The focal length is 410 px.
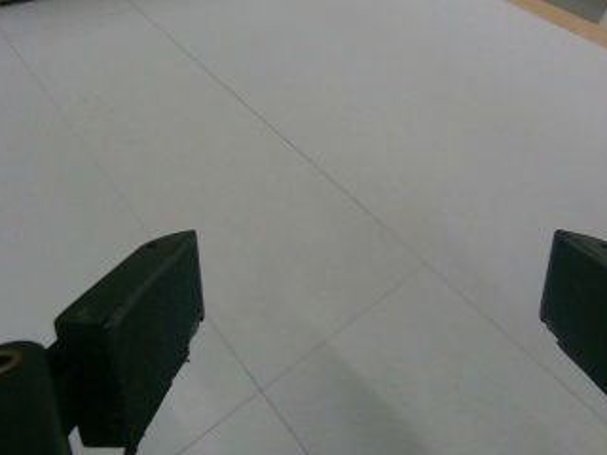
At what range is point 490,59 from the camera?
31.3 cm

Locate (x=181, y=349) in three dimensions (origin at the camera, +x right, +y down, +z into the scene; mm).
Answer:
(-25, 25, 86)

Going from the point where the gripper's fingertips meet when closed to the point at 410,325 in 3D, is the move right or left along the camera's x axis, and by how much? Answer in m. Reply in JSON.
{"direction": "right", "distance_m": 0.028}

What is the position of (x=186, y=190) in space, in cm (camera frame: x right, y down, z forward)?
(-5.9, -1.9, 21.5)

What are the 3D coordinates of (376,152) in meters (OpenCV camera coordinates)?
(0.043, -0.044, 0.240)

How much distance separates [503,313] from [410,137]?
0.121 metres

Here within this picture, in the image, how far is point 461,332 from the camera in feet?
0.558

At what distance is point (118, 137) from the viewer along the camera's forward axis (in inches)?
9.36

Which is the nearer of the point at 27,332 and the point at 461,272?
the point at 27,332

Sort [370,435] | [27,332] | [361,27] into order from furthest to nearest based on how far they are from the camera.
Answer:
1. [361,27]
2. [27,332]
3. [370,435]

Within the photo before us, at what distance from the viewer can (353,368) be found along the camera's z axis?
16.0 centimetres

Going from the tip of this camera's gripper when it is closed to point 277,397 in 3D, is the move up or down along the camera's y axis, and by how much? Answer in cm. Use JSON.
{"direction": "down", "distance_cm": 5.6}

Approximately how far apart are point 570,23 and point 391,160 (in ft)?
1.105

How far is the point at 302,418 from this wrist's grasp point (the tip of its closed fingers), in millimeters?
74

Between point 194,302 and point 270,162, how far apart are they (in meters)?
0.149

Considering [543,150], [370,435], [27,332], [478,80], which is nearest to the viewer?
[370,435]

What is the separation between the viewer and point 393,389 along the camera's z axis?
0.155 meters

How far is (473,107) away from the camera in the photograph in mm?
271

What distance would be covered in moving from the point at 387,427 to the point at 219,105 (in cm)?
20.4

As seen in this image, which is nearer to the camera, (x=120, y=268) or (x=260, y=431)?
(x=120, y=268)

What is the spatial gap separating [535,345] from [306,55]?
0.241 metres

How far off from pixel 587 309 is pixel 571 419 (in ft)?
0.329

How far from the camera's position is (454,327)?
0.564ft

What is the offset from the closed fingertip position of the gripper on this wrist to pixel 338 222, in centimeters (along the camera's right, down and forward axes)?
(0.1, -0.9, 9.4)

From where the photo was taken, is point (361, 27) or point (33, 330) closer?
point (33, 330)

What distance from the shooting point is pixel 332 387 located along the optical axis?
155 mm

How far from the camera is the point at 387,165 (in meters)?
0.232
